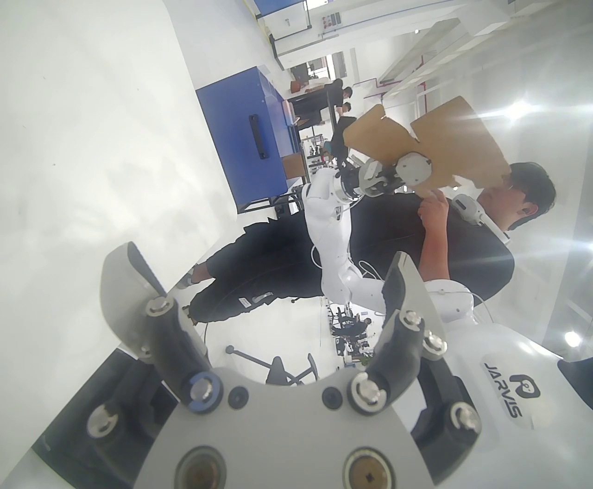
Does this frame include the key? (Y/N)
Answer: N
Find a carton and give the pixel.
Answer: x=444, y=138
